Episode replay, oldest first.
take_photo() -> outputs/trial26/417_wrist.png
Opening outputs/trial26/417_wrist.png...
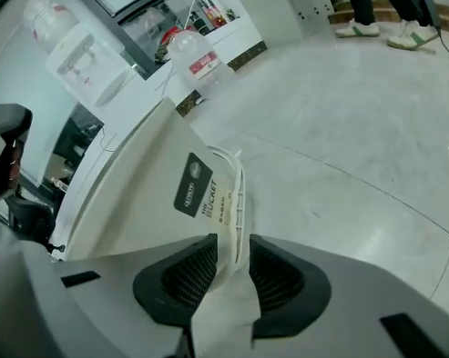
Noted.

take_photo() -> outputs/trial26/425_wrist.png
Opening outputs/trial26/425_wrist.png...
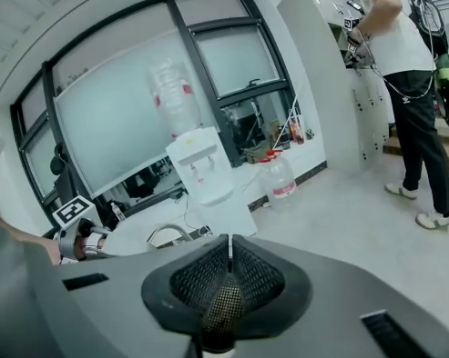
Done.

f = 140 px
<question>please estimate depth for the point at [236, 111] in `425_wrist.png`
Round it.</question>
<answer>About 1.41 m.</answer>
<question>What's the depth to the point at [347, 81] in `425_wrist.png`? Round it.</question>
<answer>Maybe 0.71 m.</answer>
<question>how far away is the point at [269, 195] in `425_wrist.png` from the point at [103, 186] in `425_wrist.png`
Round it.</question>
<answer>I'd say 1.74 m.</answer>
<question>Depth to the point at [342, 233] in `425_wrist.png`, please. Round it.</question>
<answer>Roughly 0.69 m.</answer>
